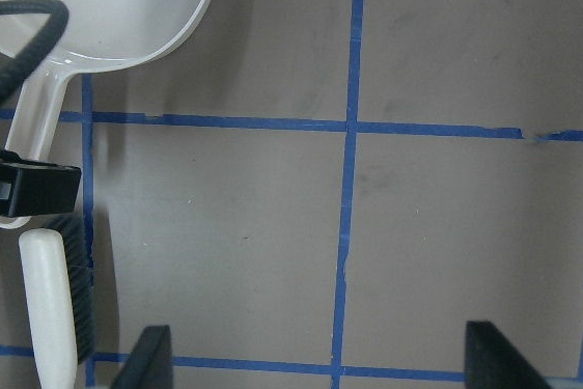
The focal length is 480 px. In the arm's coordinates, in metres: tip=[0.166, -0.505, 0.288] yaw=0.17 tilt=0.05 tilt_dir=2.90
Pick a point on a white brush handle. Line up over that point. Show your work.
White brush handle: at (43, 249)
Spot straight below the gripper: (310, 200)
Offset right in the image ~ -0.227 m
Offset up in the image ~ -0.030 m
Image right, in the arm's axes = (cos(yaw), sin(yaw)) = (cos(0.17), sin(0.17)) = (0.986, 0.169)
Image up, in the arm's axes = (-sin(yaw), cos(yaw)) = (-0.169, 0.986)
Move = offset right * image right + offset up * image up = -0.227 * (0.986, 0.169) + (-0.030) * (-0.169, 0.986) = (-0.219, -0.068) m
Goal = tip + move = (0.166, -0.505) + (-0.219, -0.068) = (-0.053, -0.573) m
Distance to move = sqrt((-0.219)**2 + (-0.068)**2) = 0.229 m
Already lined up (within 0.02 m)? 0.229 >= 0.02, so no
